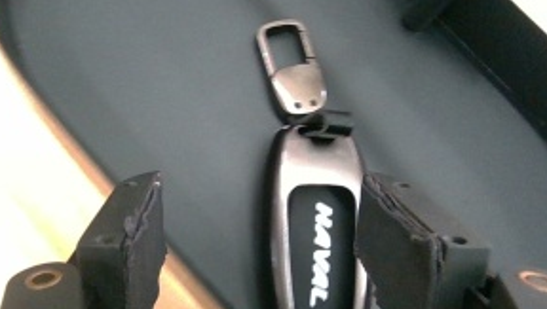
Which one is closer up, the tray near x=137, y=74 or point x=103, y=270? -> Point x=103, y=270
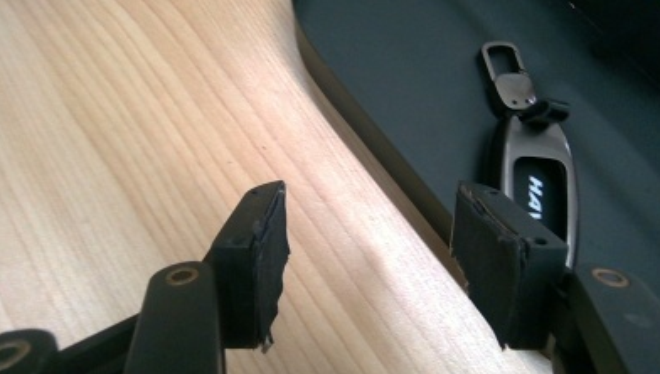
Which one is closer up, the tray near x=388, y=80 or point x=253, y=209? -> Point x=253, y=209
